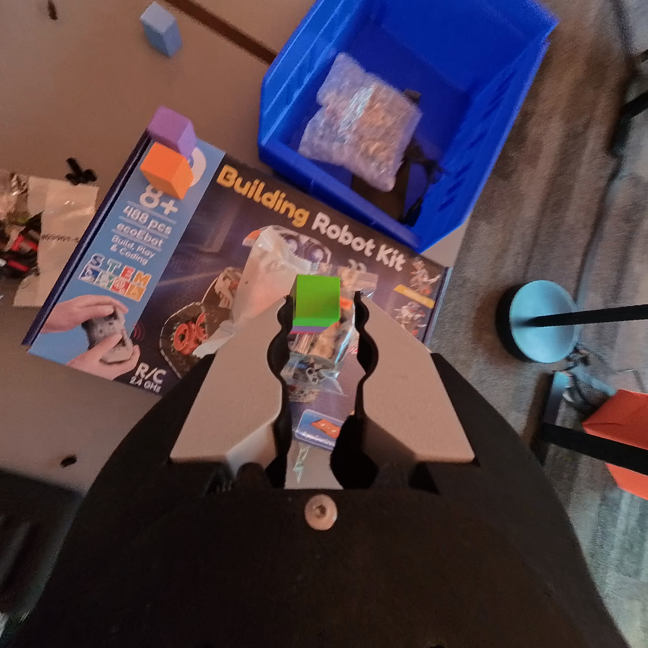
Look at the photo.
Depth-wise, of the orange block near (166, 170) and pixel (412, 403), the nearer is pixel (412, 403).
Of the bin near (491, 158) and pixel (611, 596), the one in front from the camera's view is the bin near (491, 158).
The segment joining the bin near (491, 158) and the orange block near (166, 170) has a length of 29.7 centimetres.
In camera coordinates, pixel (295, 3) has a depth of 34.5 centimetres.
